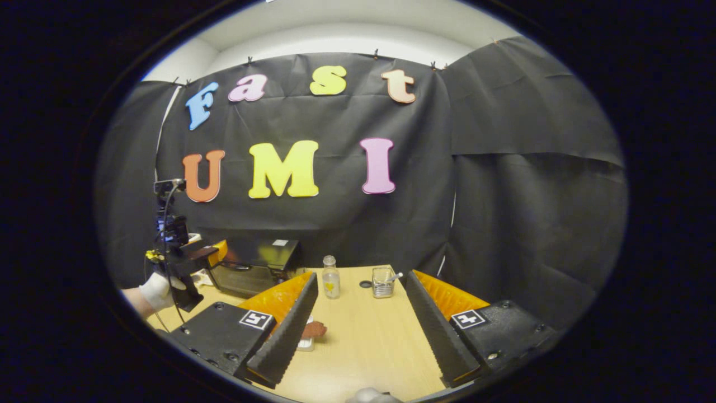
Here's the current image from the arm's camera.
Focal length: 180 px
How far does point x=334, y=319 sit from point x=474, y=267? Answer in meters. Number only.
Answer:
0.677
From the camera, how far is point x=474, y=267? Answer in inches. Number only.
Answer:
26.9
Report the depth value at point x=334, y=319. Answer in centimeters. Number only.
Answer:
45.1
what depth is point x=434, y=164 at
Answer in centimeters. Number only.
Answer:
85.7
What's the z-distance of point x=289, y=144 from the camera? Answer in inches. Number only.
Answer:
30.1
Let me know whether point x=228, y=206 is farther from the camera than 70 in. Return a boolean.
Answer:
false
